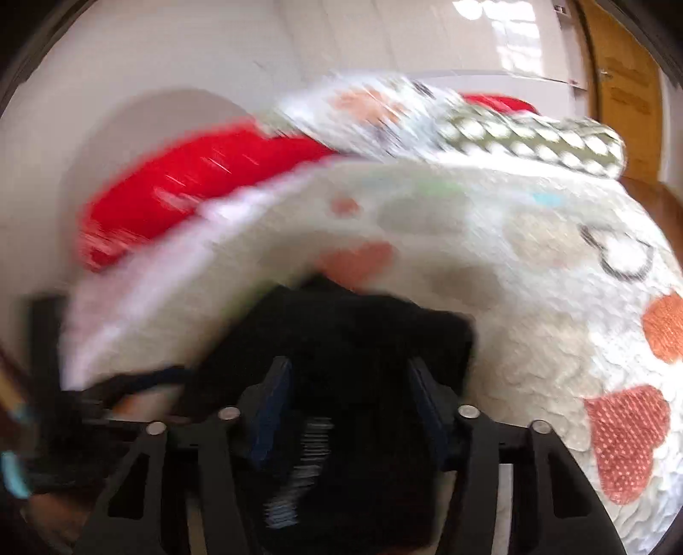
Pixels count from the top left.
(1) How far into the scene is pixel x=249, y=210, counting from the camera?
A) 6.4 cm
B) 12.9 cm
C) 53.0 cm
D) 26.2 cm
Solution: C) 53.0 cm
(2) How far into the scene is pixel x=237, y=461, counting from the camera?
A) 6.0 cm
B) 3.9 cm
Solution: A) 6.0 cm
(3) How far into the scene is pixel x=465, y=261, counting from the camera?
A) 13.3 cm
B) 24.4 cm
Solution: B) 24.4 cm
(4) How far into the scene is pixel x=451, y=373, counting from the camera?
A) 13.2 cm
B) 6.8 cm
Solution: A) 13.2 cm
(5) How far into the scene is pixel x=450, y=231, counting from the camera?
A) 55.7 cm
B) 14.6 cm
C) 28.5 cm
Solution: C) 28.5 cm
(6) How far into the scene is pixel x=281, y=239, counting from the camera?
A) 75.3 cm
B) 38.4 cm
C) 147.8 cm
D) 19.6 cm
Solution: B) 38.4 cm
